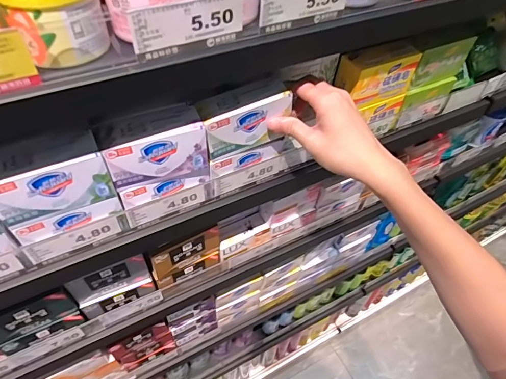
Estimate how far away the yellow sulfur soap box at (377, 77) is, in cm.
46.9
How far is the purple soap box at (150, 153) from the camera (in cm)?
37.0
